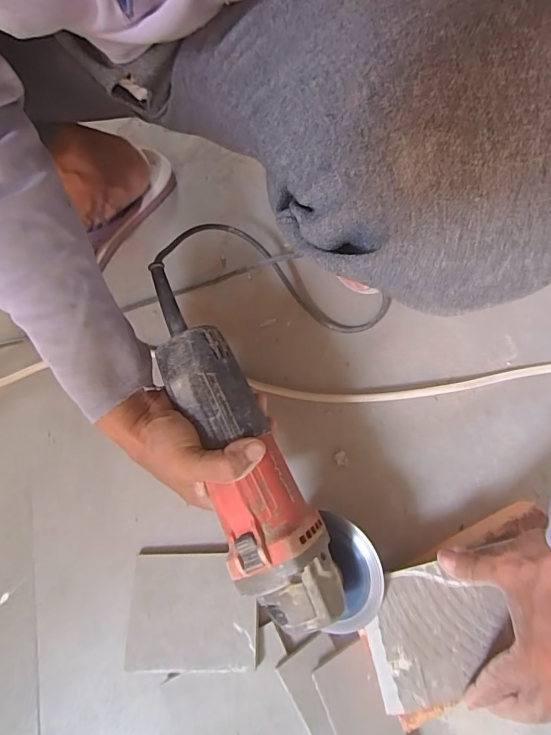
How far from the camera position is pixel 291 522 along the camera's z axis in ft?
1.046

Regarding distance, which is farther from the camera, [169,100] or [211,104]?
[169,100]

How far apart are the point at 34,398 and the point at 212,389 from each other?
0.262 m

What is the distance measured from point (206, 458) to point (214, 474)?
0.012 m

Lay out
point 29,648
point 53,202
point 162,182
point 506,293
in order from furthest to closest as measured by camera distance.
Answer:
point 162,182 → point 29,648 → point 53,202 → point 506,293

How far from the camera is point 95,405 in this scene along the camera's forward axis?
32.5 centimetres

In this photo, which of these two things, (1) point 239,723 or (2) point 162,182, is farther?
(2) point 162,182

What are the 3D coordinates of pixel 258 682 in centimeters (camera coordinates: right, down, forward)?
(-1.4, 27.0, 39.1)

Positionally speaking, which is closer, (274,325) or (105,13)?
(105,13)

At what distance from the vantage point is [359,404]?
1.514 ft

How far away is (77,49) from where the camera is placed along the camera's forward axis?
0.312 meters

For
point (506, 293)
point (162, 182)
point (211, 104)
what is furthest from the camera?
point (162, 182)

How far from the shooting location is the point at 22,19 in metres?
0.216

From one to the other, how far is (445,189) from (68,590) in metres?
0.470

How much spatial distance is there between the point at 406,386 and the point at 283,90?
1.126 ft

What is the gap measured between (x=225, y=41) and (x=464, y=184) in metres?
0.187

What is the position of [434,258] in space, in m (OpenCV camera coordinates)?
(0.052, -0.036, 0.141)

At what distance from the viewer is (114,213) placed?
0.511 m

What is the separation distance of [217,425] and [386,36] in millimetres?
258

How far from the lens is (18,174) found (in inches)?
11.76

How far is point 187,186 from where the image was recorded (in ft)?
1.825

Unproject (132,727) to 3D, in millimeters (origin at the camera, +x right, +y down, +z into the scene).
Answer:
(-122, 309, 398)

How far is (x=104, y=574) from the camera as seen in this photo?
43.3cm
